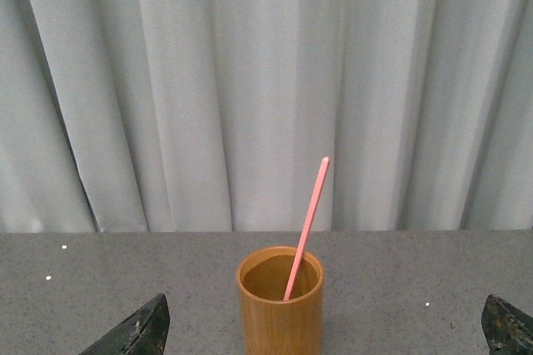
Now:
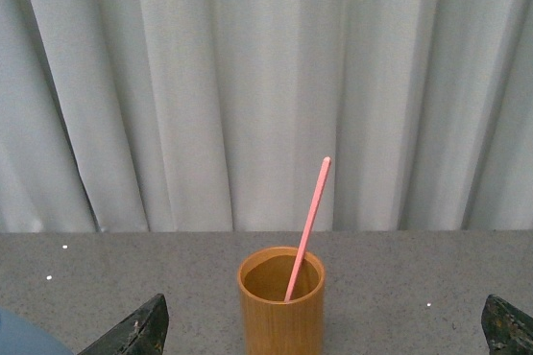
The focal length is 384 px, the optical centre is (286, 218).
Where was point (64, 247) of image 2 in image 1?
[64, 247]
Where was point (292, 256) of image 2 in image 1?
[291, 256]
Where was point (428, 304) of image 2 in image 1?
[427, 304]
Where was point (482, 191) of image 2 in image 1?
[480, 191]
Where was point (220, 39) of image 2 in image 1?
[219, 40]
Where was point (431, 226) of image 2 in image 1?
[430, 226]
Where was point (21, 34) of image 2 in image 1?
[20, 35]
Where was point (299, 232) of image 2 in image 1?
[298, 232]
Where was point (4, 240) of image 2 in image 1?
[3, 240]
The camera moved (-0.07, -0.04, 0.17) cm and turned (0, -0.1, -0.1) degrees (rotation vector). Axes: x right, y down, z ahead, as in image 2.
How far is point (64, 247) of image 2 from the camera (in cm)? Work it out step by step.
Match in image 1: (64, 247)
Lens distortion: small
With the camera's turn undone = (64, 247) rotated by (0, 0.1, 0.1) degrees = (65, 247)
Parallax in x = 65 - 64 = 1 px, too small to triangulate
Estimated depth: about 60.7 cm
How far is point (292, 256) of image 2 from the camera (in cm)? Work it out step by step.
Match in image 1: (291, 256)
Lens distortion: small
With the camera's turn undone = (291, 256) rotated by (0, 0.1, 0.1) degrees = (292, 256)
Parallax in x = 292 - 292 = 0 px, too small to triangulate
Estimated depth: about 38.3 cm
